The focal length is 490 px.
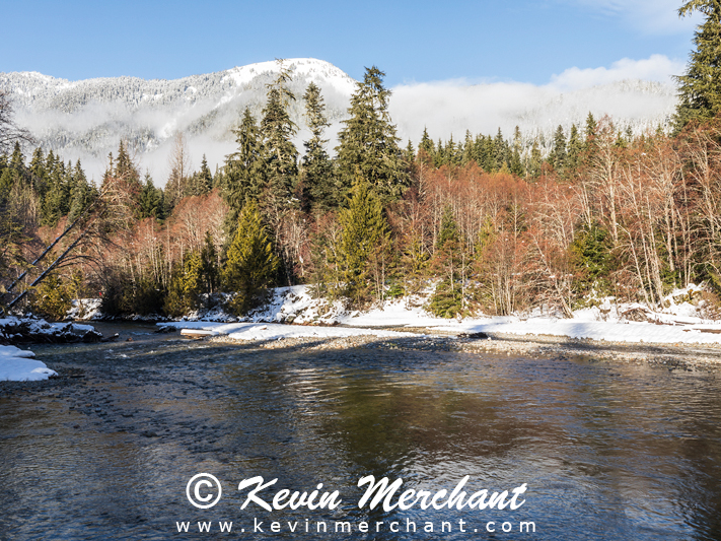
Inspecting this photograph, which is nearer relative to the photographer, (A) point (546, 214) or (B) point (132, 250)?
(A) point (546, 214)

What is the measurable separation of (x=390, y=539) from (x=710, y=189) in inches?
1442

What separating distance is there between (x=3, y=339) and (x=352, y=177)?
33838 millimetres

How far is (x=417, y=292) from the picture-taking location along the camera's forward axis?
48.1 metres

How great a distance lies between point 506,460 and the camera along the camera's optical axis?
28.2 feet

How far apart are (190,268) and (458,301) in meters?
29.6

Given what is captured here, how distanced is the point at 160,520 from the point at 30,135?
911 inches

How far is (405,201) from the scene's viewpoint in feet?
174

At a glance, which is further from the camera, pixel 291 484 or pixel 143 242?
pixel 143 242

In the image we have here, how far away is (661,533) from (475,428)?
473 centimetres

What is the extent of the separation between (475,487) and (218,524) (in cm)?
376

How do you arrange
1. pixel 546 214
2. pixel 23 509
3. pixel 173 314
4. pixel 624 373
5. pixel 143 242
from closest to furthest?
pixel 23 509
pixel 624 373
pixel 546 214
pixel 173 314
pixel 143 242

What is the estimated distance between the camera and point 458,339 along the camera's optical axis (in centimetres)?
2913

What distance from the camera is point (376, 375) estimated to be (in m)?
17.8

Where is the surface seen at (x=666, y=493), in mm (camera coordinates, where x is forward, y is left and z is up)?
(7127, -4462, -3250)

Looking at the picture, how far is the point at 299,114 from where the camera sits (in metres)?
66.4

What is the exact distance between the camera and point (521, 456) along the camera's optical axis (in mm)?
8777

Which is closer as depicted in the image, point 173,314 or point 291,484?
point 291,484

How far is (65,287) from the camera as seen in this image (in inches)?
2178

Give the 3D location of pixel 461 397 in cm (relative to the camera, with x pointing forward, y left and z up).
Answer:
(1371, -285, -357)

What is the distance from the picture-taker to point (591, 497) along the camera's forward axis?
6.99m

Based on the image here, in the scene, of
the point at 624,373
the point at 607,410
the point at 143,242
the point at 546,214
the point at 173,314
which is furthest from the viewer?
the point at 143,242

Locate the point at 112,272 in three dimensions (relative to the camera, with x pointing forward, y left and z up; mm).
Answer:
(30786, 15856, -125)
